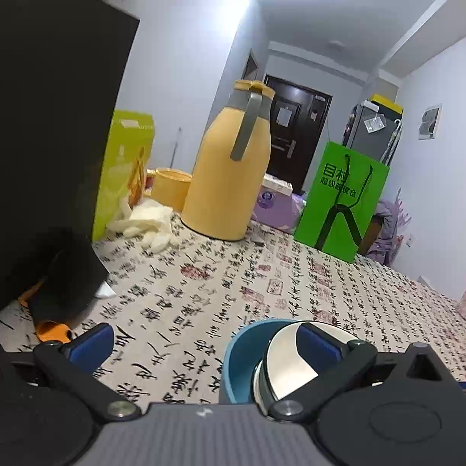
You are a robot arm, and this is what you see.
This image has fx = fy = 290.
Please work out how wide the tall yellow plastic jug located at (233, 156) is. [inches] Approximately 5.3in
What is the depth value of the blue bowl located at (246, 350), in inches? Approximately 8.8in
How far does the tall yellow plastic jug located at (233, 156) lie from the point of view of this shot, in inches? Approximately 19.1in
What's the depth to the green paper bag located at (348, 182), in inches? Approximately 25.0in
